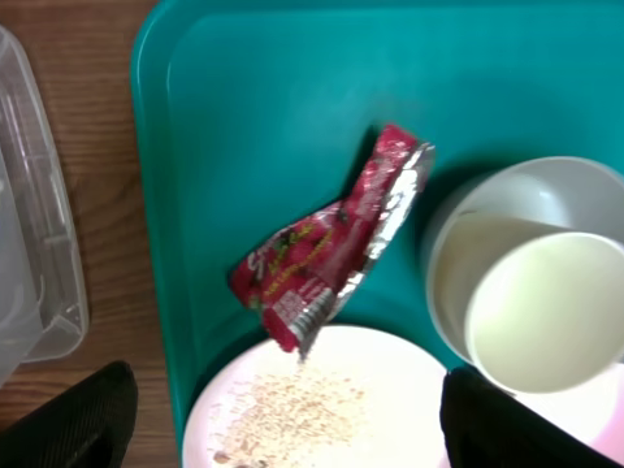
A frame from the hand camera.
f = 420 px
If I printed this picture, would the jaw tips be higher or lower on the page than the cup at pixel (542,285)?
lower
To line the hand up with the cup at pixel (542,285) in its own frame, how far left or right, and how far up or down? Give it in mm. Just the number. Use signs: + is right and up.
[109, -27]
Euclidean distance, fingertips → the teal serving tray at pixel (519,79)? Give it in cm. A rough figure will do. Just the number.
23
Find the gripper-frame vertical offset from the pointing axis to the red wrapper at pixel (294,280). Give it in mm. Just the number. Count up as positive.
-55
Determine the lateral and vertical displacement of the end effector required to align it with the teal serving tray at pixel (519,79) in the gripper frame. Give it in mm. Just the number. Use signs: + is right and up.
[130, 47]
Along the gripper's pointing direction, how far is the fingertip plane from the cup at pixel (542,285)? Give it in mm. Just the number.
83
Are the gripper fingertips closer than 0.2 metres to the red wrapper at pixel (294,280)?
yep
